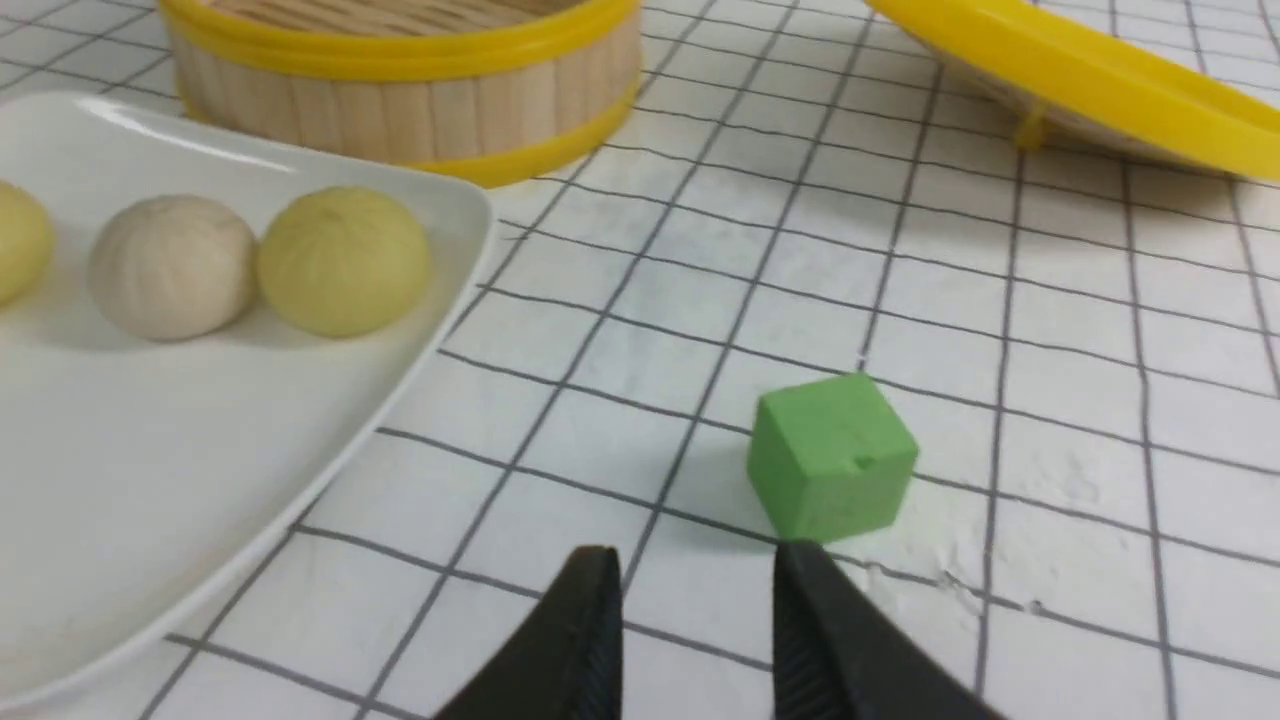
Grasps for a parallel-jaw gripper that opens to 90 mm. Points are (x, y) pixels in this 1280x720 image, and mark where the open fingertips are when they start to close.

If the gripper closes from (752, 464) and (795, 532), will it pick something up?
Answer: No

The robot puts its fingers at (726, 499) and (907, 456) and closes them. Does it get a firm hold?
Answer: Yes

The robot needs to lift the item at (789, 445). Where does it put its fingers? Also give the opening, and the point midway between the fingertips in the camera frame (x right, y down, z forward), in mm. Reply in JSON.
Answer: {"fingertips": [[750, 400], [905, 583]], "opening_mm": 78, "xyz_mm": [48, 32, 270]}

